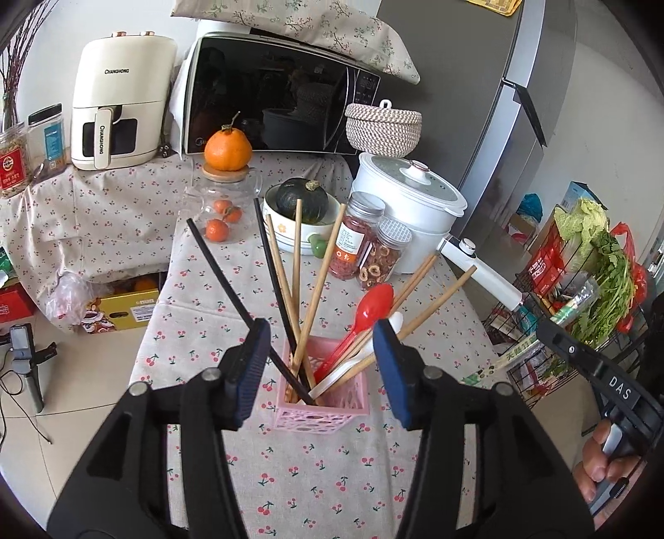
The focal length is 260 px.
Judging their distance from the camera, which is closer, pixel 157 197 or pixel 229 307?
pixel 229 307

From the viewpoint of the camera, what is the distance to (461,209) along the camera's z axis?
1.292 feet

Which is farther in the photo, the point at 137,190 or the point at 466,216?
the point at 466,216

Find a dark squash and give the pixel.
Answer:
[307,203]

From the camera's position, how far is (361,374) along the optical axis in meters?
0.212

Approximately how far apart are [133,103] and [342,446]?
652 millimetres

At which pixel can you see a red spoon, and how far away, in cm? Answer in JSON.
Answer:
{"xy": [367, 312], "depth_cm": 21.8}

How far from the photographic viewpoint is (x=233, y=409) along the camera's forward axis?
0.212 ft

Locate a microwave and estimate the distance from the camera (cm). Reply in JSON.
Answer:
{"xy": [273, 108], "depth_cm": 46.3}

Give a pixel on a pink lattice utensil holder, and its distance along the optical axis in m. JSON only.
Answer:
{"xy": [327, 408], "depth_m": 0.179}

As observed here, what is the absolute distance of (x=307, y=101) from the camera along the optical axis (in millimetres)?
491

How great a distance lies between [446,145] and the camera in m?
0.604

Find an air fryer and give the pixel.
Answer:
(118, 108)

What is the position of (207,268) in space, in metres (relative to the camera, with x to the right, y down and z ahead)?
(-0.182, 0.013, 0.381)

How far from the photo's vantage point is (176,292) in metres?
0.328

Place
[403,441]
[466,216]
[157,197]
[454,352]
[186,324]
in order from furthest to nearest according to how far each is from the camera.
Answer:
[466,216] → [157,197] → [454,352] → [186,324] → [403,441]

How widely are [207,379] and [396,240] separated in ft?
1.139

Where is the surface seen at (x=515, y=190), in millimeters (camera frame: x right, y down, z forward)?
(819, -294, 813)

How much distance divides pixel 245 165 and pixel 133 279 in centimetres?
42.5

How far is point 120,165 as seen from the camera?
38.0 centimetres

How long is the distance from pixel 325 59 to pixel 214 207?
39.4 cm

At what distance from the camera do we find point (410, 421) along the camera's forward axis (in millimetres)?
64

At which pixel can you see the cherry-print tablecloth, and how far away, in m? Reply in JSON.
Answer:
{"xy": [315, 476], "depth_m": 0.199}
